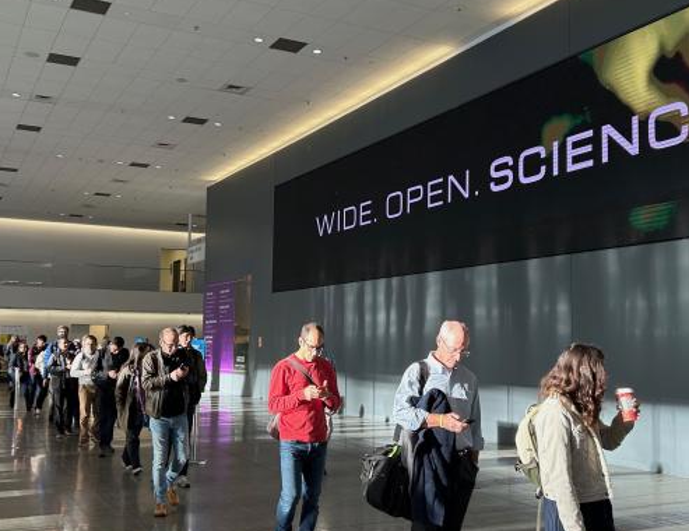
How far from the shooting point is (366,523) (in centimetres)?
611

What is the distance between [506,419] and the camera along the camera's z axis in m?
11.2

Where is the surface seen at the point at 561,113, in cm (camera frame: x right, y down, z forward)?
(286, -200, 1024)

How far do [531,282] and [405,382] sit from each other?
7.30 metres

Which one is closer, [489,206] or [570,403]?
[570,403]

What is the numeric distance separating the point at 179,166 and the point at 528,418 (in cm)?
1957

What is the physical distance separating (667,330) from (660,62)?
305cm

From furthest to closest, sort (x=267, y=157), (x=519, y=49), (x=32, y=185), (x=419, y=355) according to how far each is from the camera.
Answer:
(x=32, y=185) > (x=267, y=157) > (x=419, y=355) > (x=519, y=49)

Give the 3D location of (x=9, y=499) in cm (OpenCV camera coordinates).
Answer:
(-292, 204, 683)

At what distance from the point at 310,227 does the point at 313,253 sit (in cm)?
64

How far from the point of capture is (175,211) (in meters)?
29.2

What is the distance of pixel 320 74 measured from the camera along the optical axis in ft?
46.8

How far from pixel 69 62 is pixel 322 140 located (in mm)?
5533

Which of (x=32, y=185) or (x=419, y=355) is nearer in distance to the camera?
(x=419, y=355)

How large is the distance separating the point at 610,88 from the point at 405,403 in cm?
702

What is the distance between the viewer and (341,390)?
15954mm

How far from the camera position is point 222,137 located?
60.7 ft

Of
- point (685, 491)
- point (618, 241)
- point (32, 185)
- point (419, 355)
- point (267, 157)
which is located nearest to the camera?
point (685, 491)

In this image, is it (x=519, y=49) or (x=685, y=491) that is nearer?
(x=685, y=491)

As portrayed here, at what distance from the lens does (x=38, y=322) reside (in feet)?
102

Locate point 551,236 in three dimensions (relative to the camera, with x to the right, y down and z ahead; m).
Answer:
(2.76, -0.38, 10.35)

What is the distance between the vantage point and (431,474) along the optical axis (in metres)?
3.71

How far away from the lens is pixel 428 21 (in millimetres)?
11841
